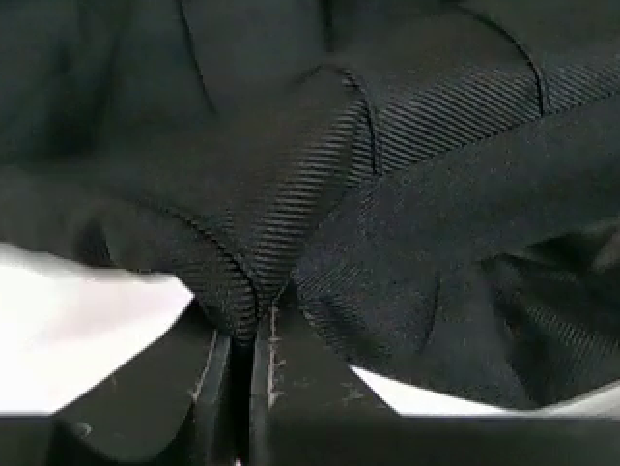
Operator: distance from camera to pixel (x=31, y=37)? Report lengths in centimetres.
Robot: 23.9cm
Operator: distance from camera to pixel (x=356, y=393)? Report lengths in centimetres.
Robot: 8.8cm
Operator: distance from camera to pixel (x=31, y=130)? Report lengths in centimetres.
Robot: 24.1cm
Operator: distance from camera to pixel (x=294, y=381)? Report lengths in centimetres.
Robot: 9.1cm
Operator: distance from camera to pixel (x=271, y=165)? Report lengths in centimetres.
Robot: 14.2cm
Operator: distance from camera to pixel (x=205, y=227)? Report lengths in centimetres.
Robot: 12.9cm
